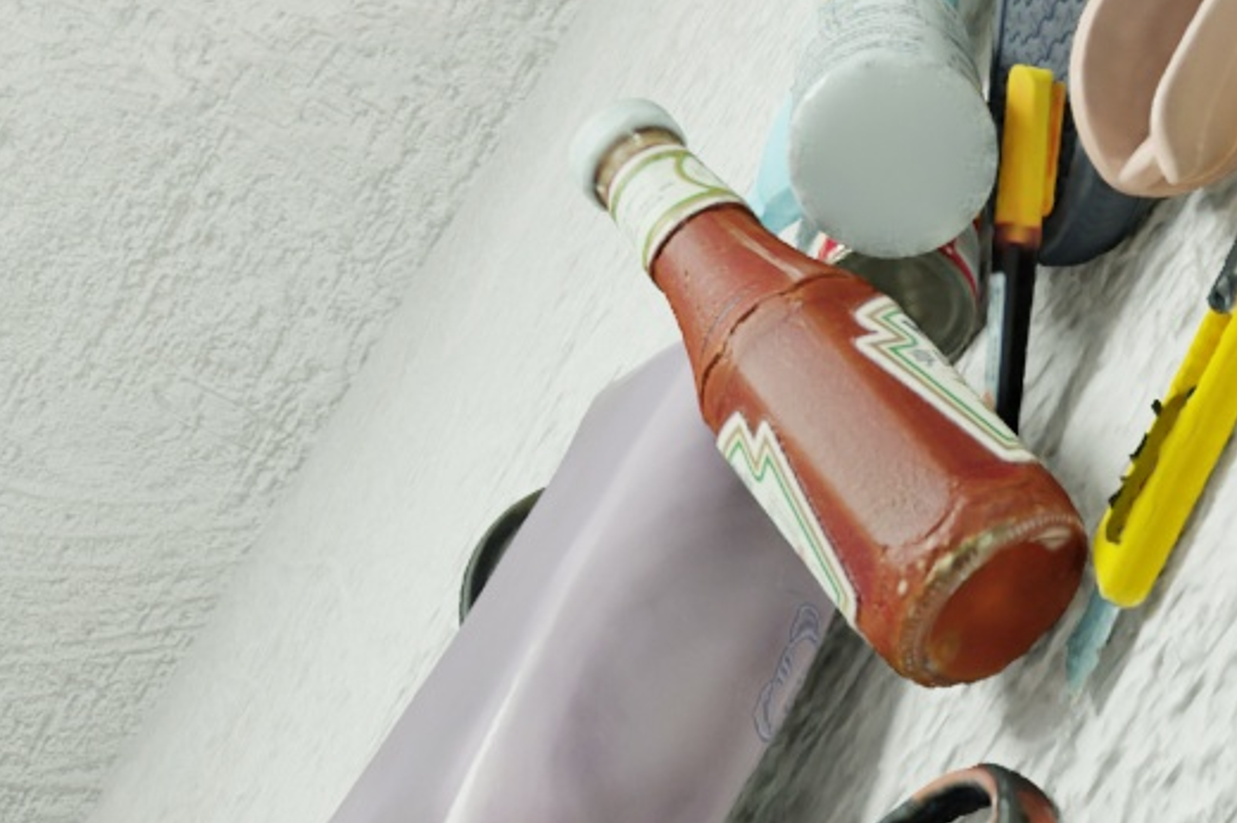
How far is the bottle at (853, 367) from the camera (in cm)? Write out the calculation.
Endpoints: (586, 141), (1035, 645)
Physical size: about 17.7 cm
Apparent size = sqrt((1035 - 586)^2 + (645 - 141)^2) = 675 px
Focal length: about 2180 px
Depth = focal length * physical size / apparent size = 2180 * 17.7 / 675 = 57.2 cm
